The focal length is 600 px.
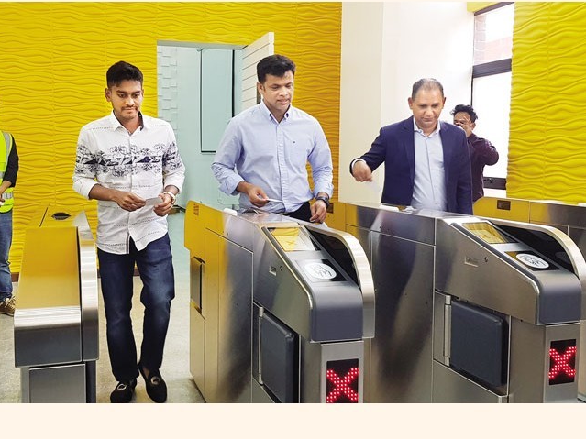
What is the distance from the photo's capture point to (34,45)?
17.7ft

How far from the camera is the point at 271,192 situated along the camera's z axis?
282 centimetres

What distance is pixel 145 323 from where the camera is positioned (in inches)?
110

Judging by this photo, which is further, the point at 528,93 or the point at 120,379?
the point at 528,93

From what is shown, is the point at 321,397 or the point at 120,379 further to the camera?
the point at 120,379

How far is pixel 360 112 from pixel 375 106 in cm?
33

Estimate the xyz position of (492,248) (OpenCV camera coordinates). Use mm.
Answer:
(683, 100, 2118)

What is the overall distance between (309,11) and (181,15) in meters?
1.33

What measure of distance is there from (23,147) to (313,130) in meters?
3.62

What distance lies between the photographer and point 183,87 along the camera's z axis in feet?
29.4

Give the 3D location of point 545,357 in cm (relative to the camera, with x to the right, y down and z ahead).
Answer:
(79, 43, 196)

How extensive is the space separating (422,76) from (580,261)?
3.66 m

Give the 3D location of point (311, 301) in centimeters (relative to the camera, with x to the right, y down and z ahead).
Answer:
(5, 23, 167)

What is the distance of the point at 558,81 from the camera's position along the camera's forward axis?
14.8 feet

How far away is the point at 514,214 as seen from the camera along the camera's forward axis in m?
3.35

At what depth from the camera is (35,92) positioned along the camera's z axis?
5.41m

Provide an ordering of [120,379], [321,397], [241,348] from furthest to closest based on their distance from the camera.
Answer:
[120,379]
[241,348]
[321,397]

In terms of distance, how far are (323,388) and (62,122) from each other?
4.64m

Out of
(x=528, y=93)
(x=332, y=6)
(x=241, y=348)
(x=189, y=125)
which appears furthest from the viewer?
(x=189, y=125)

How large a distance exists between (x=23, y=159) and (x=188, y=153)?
3.80 metres

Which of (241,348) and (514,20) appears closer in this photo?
(241,348)

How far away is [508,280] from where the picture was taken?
80.3 inches

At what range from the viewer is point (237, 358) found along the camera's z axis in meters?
2.36
